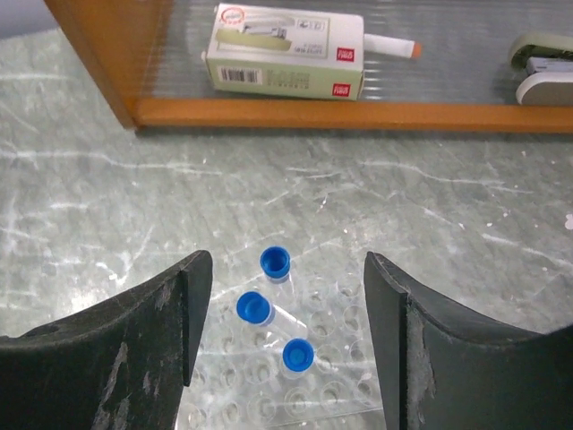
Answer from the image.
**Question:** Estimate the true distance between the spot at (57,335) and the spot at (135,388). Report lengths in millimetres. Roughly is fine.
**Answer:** 22 mm

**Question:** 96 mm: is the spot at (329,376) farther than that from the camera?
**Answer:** Yes

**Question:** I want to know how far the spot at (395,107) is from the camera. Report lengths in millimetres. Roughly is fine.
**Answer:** 291 mm

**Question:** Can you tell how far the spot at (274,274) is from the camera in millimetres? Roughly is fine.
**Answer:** 172 mm

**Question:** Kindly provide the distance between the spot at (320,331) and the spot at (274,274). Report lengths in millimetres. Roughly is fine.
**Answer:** 90 mm

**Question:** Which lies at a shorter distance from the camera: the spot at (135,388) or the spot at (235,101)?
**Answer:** The spot at (135,388)

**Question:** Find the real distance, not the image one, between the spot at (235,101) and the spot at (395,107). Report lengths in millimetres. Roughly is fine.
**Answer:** 121 mm

